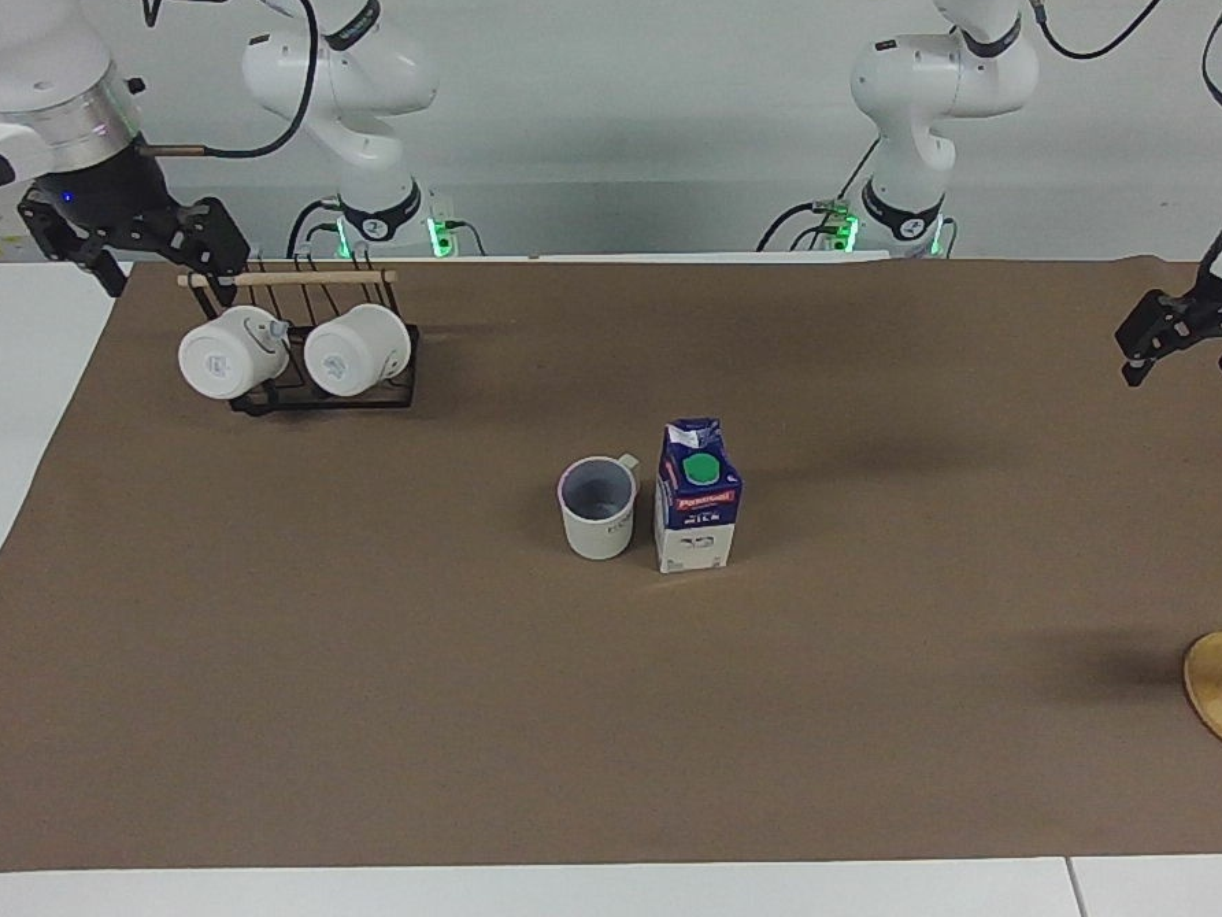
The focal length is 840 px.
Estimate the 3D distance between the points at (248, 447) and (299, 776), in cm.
41.6
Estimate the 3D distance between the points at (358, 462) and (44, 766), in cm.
42.7
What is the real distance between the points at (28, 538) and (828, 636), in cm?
91.4
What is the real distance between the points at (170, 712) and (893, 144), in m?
1.149
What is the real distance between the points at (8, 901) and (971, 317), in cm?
125.9
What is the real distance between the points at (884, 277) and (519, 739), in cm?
81.4
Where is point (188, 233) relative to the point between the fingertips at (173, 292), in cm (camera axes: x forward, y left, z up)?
-8.3, -5.8, 3.0
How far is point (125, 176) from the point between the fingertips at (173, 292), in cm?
15.4
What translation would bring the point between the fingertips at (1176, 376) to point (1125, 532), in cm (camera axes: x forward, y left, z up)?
23.3, -8.6, -17.2
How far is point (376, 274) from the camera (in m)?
1.346
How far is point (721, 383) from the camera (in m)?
1.115
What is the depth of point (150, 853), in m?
0.778
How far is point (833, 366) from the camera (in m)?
1.139
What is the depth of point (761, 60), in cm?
166.8
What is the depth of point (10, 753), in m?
0.826
